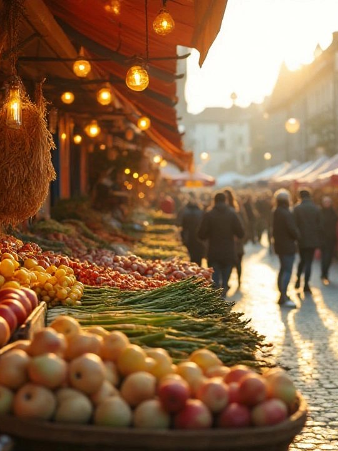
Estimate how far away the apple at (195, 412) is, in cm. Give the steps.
Opposite edges: (174, 417), (212, 417)
Real size ≈ 14.5 cm
Size in pixels = 212 - 174 = 38 px
Focal length ≈ 790 px
Distance from the camera = focal length * real size / size in pixels = 790 * 14.5 / 38 = 301.4 cm
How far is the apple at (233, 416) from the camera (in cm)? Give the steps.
Opposite edges: (217, 418), (250, 418)
Real size ≈ 12.9 cm
Size in pixels = 250 - 217 = 33 px
Distance from the camera = focal length * real size / size in pixels = 790 * 12.9 / 33 = 308.8 cm
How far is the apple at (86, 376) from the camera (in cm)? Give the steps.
Opposite edges: (87, 352), (88, 394)
Real size ≈ 16.1 cm
Size in pixels = sqrt((88 - 87)^2 + (394 - 352)^2) = 42 px
Distance from the camera = focal length * real size / size in pixels = 790 * 16.1 / 42 = 302.8 cm
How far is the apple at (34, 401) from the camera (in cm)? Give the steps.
Opposite edges: (12, 401), (56, 401)
Real size ≈ 16.3 cm
Size in pixels = 56 - 12 = 44 px
Distance from the camera = focal length * real size / size in pixels = 790 * 16.3 / 44 = 292.7 cm
